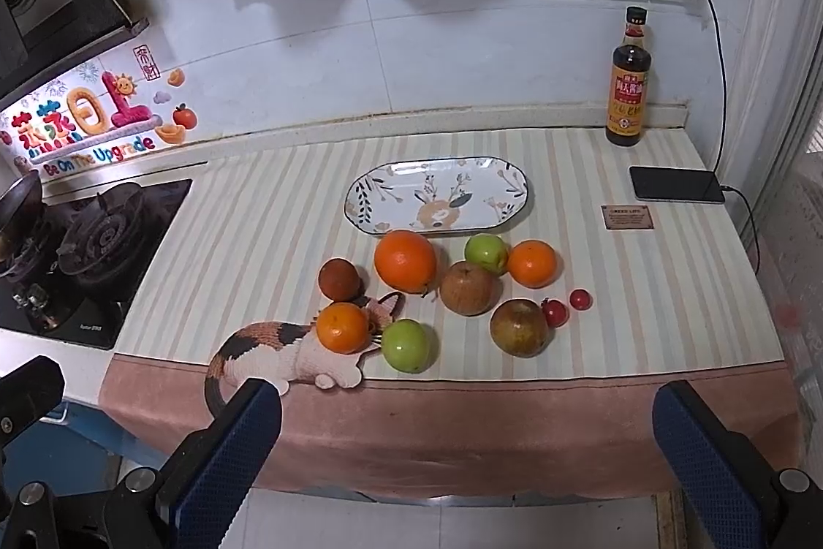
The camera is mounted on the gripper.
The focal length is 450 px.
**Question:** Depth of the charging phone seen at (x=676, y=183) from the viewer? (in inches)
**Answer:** 26

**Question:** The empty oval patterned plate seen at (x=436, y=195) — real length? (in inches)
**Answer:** 11

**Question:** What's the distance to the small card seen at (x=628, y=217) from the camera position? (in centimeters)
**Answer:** 63

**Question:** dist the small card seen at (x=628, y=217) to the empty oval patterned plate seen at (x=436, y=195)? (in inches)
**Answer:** 11

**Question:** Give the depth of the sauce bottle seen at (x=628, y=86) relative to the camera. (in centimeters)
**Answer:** 65

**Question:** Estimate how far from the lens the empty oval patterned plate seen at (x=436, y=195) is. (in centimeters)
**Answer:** 69

